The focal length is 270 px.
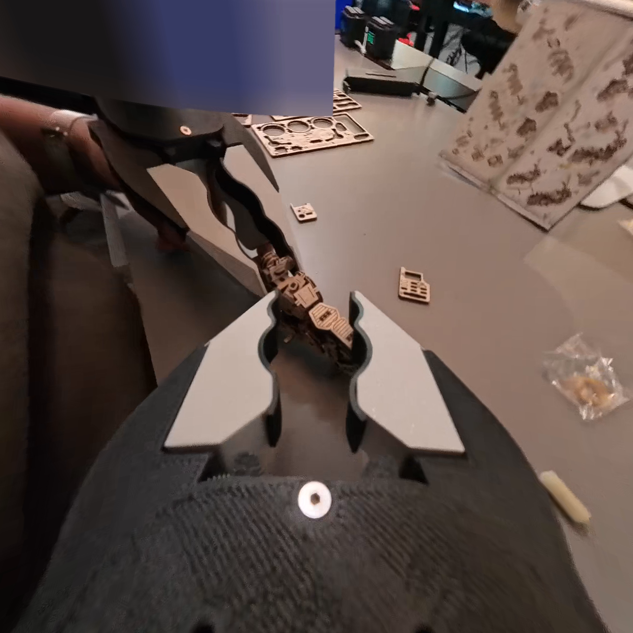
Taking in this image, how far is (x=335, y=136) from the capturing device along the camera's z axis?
1.333 feet

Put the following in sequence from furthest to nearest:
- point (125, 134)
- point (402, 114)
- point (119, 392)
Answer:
point (402, 114), point (119, 392), point (125, 134)

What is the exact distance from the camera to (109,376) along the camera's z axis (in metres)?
0.17

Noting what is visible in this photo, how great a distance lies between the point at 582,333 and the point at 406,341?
245 millimetres

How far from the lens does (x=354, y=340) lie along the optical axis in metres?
0.11

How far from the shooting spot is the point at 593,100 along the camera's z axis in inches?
10.67

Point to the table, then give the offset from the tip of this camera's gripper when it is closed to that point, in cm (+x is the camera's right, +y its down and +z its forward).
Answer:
(303, 212), offset (-1.5, -10.2, 14.5)

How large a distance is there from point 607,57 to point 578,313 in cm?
25.5

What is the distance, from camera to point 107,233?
30.3 cm

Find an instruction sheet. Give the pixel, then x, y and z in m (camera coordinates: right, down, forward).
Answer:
[548, 113], at (0.259, -0.227, 0.297)

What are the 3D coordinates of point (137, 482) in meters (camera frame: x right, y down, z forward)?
(-0.038, 0.035, 0.056)

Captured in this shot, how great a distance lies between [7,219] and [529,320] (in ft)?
1.25

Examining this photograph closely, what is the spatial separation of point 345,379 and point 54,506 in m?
0.17

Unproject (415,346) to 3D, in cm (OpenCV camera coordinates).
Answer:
(3.5, 1.1, 9.4)

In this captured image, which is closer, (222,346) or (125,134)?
(222,346)

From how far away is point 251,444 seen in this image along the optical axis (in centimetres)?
6.9

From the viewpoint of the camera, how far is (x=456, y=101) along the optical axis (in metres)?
0.52

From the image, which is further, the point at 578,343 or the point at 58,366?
the point at 578,343

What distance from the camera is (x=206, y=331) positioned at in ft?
0.70
